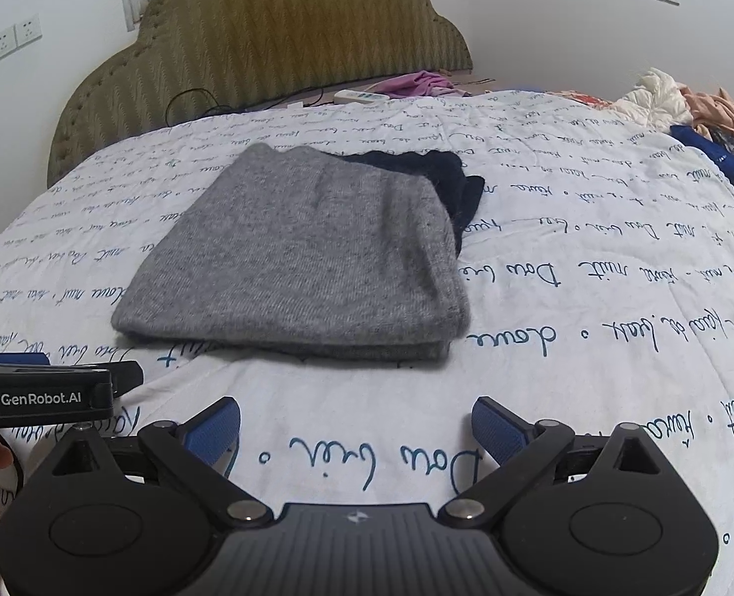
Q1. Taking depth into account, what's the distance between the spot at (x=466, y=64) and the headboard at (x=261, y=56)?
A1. Approx. 1.330 m.

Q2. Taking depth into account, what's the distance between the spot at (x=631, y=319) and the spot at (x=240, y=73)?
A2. Approx. 1.263 m.

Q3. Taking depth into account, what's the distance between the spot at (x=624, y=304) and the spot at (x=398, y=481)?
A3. Approx. 0.179 m.

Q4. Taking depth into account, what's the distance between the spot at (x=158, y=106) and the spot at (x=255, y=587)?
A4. Approx. 1.211 m.

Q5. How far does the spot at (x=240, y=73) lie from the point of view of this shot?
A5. Approx. 1.016 m.

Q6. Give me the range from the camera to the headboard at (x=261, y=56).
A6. Approx. 1.037 m.

